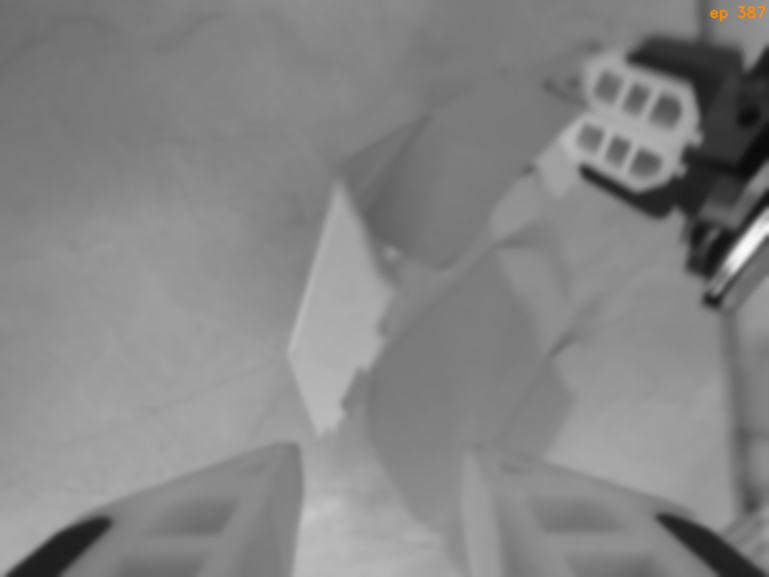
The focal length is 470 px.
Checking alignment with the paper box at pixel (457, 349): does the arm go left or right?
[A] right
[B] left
A
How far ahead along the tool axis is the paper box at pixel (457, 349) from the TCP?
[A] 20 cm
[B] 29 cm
A
